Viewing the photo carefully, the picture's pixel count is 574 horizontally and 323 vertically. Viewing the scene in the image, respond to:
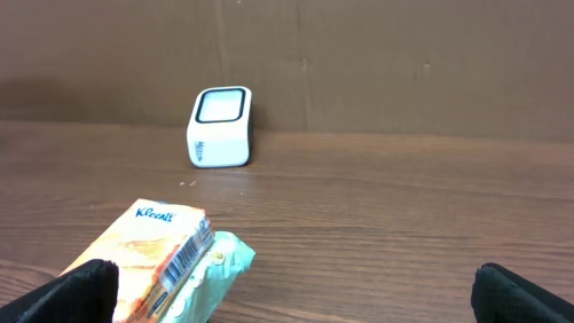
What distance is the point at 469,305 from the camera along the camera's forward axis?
0.31 metres

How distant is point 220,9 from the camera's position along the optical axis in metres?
0.60

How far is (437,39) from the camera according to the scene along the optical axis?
529mm

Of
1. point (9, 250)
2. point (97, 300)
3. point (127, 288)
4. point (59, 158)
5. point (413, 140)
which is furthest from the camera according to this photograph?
point (59, 158)

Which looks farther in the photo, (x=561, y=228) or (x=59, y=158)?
(x=59, y=158)

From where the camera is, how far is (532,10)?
1.560ft

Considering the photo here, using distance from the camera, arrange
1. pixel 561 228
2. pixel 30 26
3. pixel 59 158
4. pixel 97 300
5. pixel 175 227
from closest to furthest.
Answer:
pixel 97 300, pixel 175 227, pixel 561 228, pixel 59 158, pixel 30 26

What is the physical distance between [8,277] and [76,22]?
1.677 feet

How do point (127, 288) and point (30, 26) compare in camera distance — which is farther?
point (30, 26)

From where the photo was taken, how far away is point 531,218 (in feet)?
1.30

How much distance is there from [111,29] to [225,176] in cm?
38.9

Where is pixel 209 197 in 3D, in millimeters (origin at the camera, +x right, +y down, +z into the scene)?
(-101, 46, 489)

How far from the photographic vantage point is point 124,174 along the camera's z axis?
0.57 m

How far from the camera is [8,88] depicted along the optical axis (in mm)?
842

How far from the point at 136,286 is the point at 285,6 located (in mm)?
499

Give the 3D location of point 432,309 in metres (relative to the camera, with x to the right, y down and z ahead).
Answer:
(0.120, 0.122, 0.306)

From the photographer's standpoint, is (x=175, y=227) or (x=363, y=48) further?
(x=363, y=48)

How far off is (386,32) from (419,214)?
0.28m

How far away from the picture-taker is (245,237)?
0.41m

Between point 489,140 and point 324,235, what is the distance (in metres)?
0.34

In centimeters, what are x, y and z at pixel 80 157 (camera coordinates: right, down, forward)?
(-34.9, -0.7, 63.6)

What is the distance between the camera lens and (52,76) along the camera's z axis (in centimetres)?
78.5

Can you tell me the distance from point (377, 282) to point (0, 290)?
36.1 centimetres
